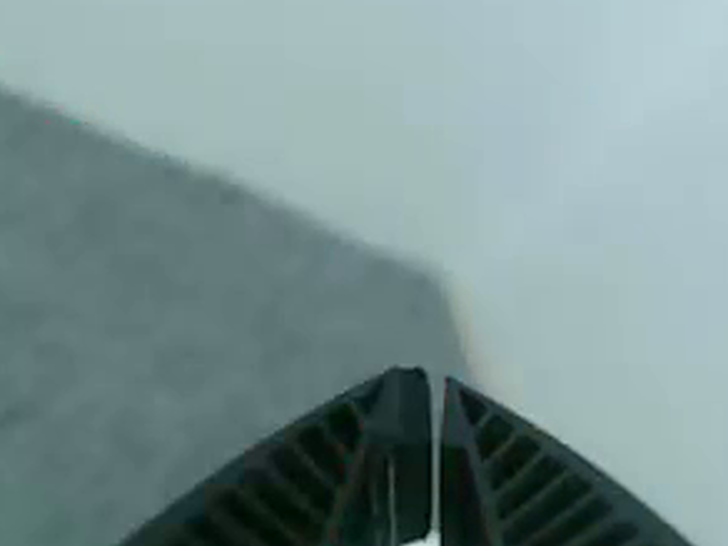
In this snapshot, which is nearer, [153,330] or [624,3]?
[153,330]

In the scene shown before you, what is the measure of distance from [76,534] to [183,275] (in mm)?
180

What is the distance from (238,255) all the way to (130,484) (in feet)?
0.624

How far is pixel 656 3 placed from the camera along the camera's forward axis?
0.659 metres

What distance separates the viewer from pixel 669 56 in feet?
2.194

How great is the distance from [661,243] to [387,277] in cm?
18.8

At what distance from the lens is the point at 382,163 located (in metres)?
0.734

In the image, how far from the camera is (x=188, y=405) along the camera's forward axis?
0.561m

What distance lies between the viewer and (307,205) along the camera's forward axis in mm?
739

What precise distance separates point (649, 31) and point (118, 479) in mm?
399

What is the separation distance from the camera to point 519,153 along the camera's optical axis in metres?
0.745

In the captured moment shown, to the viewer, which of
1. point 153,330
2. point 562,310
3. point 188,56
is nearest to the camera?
point 153,330

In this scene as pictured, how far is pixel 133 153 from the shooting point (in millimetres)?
666

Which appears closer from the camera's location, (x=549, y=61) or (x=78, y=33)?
(x=78, y=33)

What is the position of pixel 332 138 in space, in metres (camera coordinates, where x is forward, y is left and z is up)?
(0.709, 0.020, 0.085)

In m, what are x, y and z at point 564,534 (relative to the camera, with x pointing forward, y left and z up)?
(0.103, -0.018, -0.024)

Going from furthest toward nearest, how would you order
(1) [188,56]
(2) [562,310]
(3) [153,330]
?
1. (2) [562,310]
2. (1) [188,56]
3. (3) [153,330]

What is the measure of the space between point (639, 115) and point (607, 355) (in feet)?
0.503

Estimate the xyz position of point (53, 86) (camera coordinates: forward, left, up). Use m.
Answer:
(0.641, 0.169, 0.103)

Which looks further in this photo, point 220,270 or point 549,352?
point 549,352

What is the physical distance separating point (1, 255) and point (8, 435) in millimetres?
99

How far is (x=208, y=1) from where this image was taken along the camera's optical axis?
61.9cm

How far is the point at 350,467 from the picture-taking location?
11.7cm
